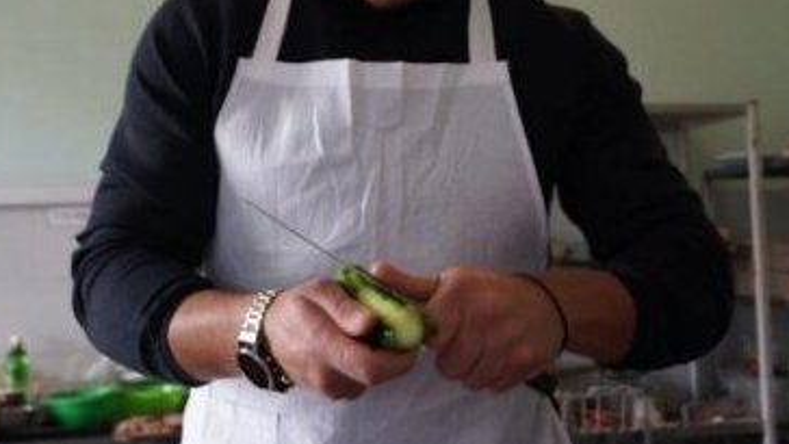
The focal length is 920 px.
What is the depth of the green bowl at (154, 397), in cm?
234.2
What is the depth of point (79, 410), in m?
2.28
